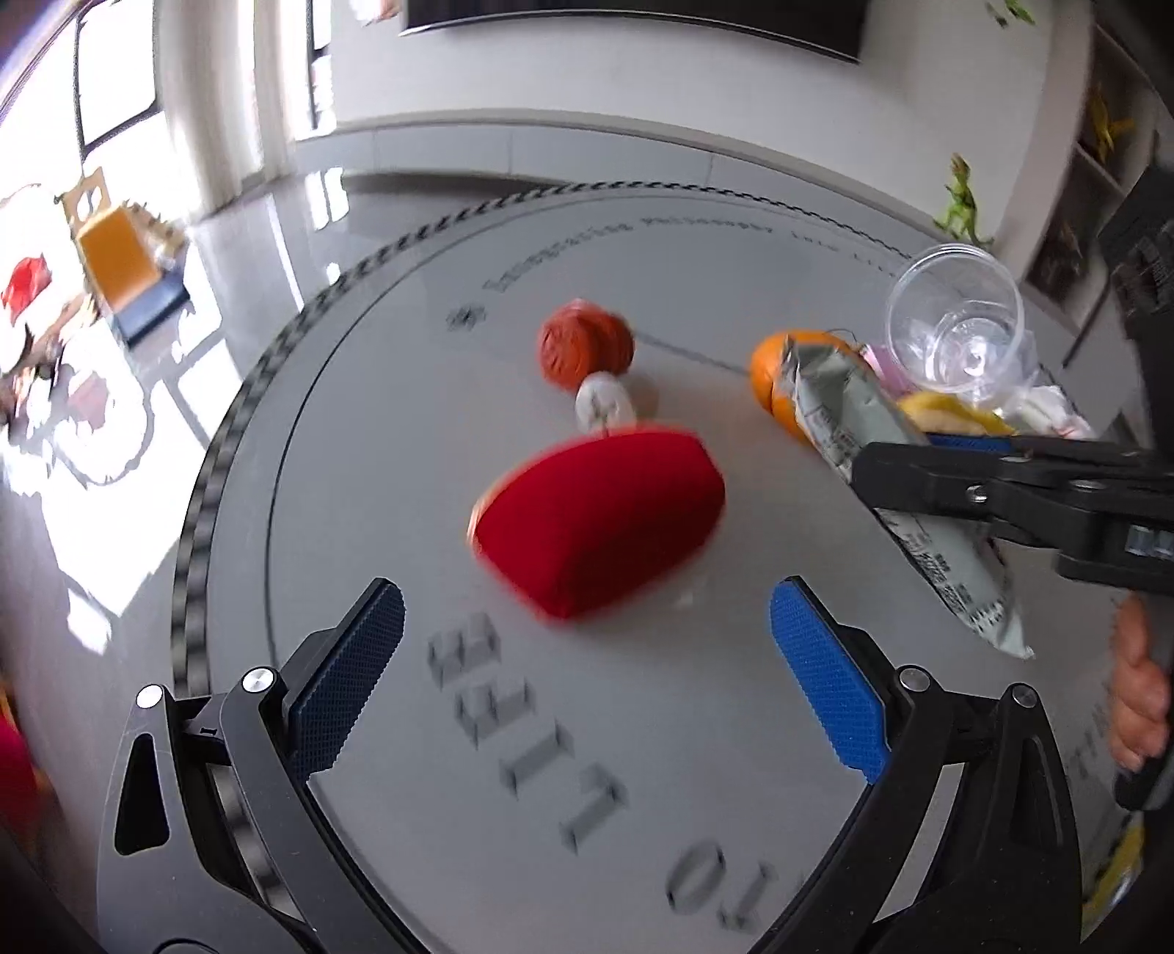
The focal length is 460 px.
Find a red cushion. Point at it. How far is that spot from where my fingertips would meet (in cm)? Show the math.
Where the fingertips would meet: pixel (588, 589), depth: about 13.1 cm
Red cushion: pixel (599, 522), depth: about 13.3 cm
Ahead = object depth - fingertip depth = 13.3 - 13.1 = 0.2 cm
Right of the fingertips: about 0.3 cm
Down from the fingertips: about -2.0 cm
Distance = sqrt(ahead^2 + right^2 + down^2) = sqrt(0.2^2 + 0.3^2 + (-2.0)^2) = 2.0 cm
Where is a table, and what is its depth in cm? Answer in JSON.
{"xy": [412, 412], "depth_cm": 19.6}
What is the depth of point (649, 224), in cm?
35.9
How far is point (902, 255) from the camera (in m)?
0.445
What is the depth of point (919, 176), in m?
0.876
